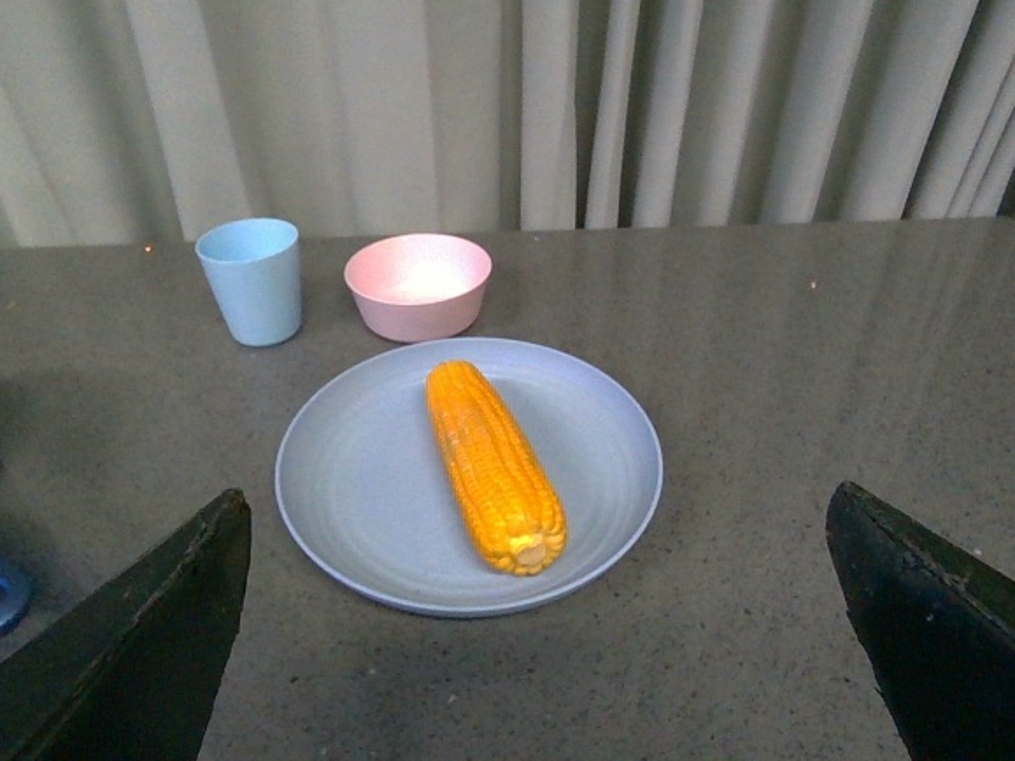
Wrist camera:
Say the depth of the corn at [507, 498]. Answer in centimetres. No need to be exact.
35cm.
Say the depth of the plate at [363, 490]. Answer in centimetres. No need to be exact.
41cm.
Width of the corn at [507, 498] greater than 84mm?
No.
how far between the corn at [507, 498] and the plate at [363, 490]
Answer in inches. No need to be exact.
4in.
